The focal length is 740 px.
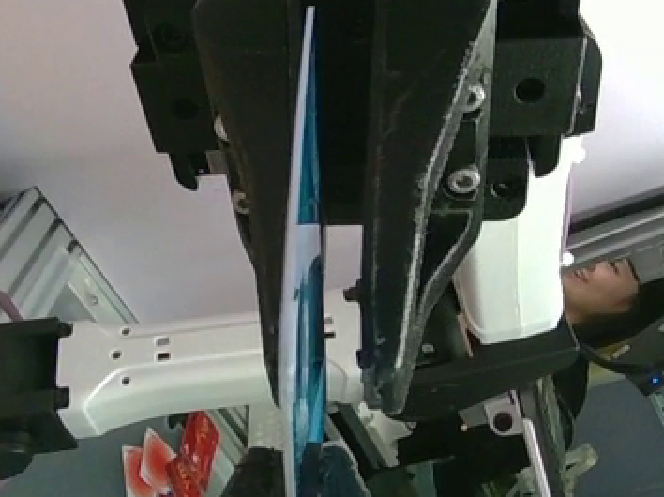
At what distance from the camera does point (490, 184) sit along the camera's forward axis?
181mm

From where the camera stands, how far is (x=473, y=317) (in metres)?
0.436

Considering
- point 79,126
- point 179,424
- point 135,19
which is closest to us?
point 135,19

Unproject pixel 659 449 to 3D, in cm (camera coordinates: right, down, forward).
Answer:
(140.2, 86.0, 325.3)

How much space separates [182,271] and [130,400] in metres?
0.371

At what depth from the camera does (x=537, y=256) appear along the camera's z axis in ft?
1.280

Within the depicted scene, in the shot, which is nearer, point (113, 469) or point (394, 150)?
point (394, 150)

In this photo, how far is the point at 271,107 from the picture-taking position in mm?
127

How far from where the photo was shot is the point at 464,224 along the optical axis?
0.523 ft

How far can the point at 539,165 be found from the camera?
0.636 feet

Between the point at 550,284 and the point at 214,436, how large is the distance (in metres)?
0.597

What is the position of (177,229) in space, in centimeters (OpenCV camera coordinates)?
(-16.6, -2.0, 78.1)

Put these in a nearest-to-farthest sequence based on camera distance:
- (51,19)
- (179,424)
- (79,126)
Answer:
(51,19)
(79,126)
(179,424)

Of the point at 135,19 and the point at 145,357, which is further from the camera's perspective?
the point at 145,357

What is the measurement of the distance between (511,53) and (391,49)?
0.055m

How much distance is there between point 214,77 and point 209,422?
0.816m

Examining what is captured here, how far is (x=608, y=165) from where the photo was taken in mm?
726

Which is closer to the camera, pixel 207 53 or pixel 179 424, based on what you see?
pixel 207 53

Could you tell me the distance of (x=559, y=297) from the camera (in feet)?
1.416

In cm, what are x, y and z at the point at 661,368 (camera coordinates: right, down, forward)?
(26.8, 9.7, 61.6)

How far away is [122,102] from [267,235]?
2.055 feet

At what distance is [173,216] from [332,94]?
0.636 metres

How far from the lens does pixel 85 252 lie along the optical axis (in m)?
0.793
